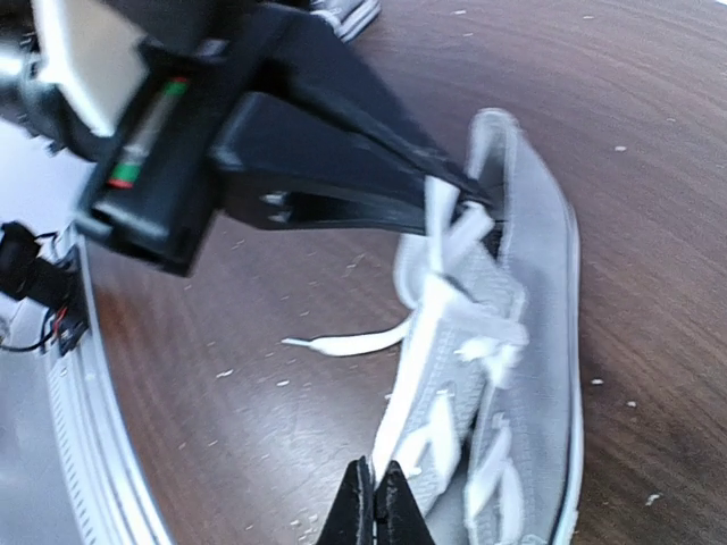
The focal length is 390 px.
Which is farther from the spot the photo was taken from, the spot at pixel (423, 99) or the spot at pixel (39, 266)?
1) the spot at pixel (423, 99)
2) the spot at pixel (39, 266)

2

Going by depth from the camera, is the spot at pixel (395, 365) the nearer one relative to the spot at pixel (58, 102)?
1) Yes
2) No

2

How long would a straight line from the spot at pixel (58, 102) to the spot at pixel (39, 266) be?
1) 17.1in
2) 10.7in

1

